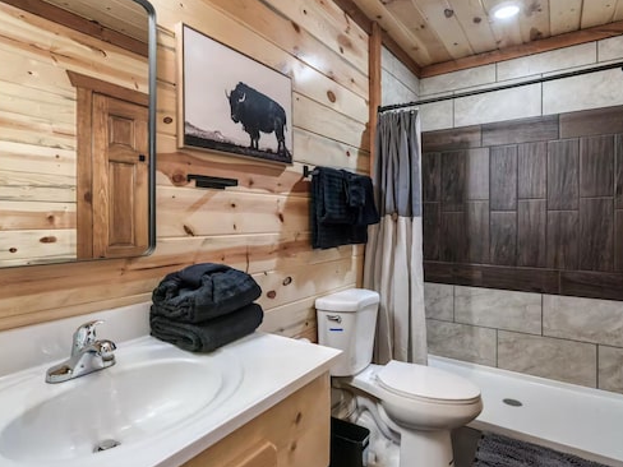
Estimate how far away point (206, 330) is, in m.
1.079
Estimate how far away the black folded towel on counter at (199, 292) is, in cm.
110.3
